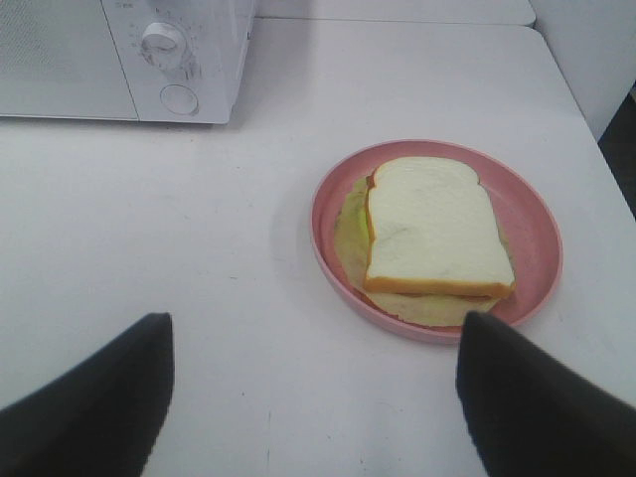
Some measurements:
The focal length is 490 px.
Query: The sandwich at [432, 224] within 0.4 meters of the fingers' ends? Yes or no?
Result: Yes.
